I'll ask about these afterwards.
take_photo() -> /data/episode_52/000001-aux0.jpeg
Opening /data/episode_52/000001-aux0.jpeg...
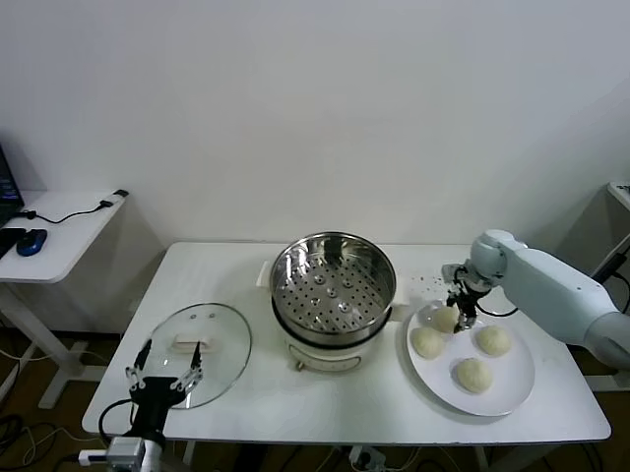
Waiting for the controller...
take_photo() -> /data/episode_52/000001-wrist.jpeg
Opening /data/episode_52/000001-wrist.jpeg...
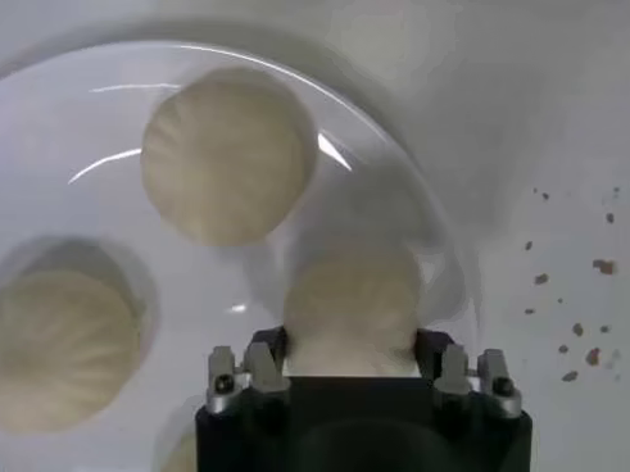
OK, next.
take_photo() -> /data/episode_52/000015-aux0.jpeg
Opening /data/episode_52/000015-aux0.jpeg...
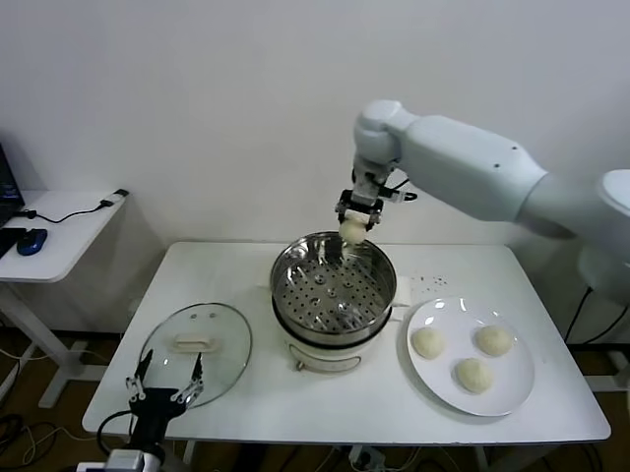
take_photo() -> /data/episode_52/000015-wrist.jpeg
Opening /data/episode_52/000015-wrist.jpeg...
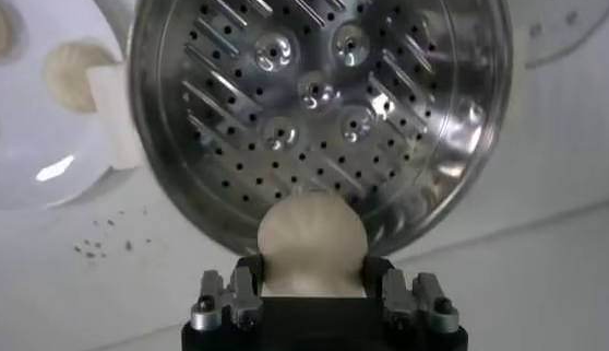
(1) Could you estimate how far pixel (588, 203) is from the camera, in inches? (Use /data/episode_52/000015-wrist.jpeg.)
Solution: Pixel (588, 203) appears at a camera distance of 24.0 inches.
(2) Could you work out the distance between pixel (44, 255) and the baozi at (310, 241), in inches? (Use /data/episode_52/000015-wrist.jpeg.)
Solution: distance from pixel (44, 255) to the baozi at (310, 241) is roughly 18.4 inches
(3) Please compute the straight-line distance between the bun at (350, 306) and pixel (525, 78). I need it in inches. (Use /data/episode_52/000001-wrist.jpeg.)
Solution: Measured in 3D, the distance from the bun at (350, 306) to pixel (525, 78) is 6.6 inches.
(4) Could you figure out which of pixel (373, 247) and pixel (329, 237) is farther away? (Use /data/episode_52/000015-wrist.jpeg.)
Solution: Of the pair pixel (373, 247) and pixel (329, 237), the one farther out is pixel (373, 247).
